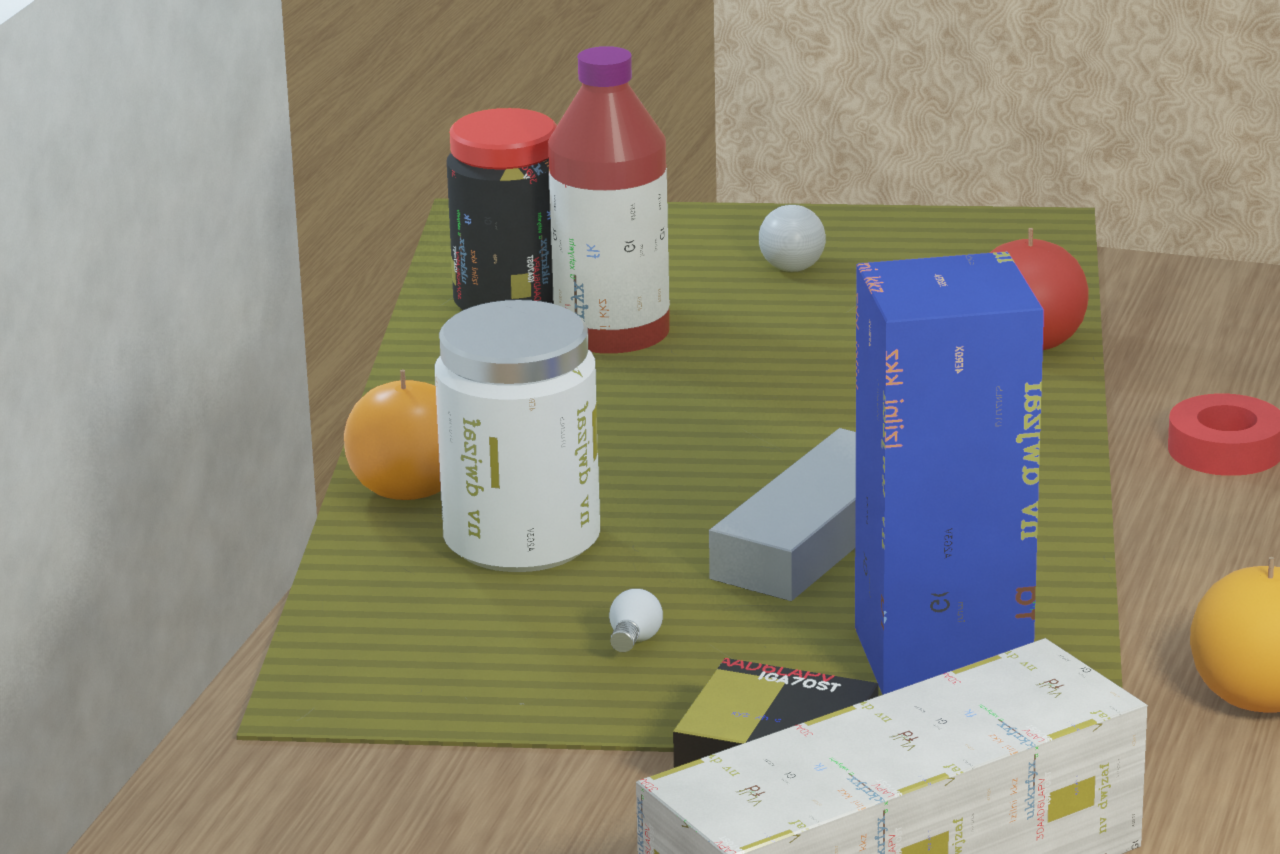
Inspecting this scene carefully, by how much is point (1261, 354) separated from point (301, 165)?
8.390ft

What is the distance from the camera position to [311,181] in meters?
4.422

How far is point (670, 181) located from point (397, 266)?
15.74 inches

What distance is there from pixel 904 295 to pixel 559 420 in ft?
0.733

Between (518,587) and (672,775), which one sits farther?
(518,587)

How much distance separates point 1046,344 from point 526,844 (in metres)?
0.561

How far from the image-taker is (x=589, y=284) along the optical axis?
2.046 meters

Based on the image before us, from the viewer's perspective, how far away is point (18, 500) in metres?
2.031

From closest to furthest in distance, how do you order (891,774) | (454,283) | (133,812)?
(891,774)
(133,812)
(454,283)

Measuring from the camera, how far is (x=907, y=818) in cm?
150.4

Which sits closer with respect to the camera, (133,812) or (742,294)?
(133,812)

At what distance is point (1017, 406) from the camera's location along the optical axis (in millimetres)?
1651

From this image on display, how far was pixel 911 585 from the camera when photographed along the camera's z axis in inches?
66.27

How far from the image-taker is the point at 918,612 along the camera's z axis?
1.690 m

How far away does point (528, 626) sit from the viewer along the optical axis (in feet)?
5.832

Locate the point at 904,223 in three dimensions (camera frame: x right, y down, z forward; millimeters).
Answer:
(163, -125, 2225)

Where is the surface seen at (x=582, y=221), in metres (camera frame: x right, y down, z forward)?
(-0.032, -0.115, 2.031)
